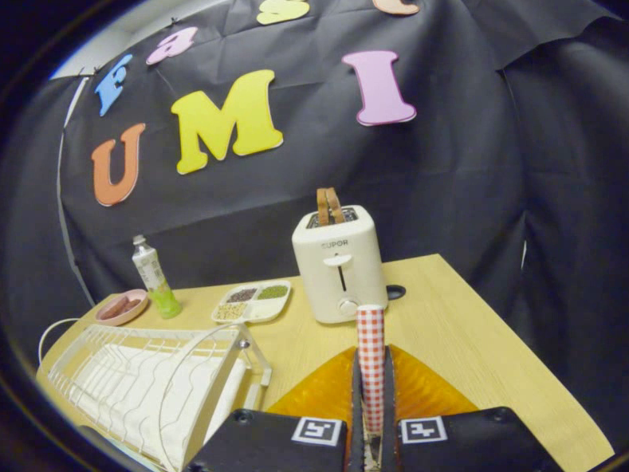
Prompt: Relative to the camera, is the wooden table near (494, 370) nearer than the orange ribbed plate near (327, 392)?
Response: no

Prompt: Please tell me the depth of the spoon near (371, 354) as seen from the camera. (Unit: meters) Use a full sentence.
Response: The spoon near (371, 354) appears at a camera distance of 0.116 meters.

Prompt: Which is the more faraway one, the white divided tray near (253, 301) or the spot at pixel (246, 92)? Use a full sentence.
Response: Of the white divided tray near (253, 301) and the spot at pixel (246, 92), the one farther from the camera is the spot at pixel (246, 92).

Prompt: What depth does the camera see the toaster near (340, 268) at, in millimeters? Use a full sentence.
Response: The estimated depth of the toaster near (340, 268) from the camera is 349 millimeters.

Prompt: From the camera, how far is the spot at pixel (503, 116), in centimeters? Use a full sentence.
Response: From where the picture was taken, the spot at pixel (503, 116) is about 54.7 centimeters away.

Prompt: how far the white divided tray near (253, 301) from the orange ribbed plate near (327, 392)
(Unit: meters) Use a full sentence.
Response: A string stretched from the white divided tray near (253, 301) to the orange ribbed plate near (327, 392) would measure 0.435 meters.

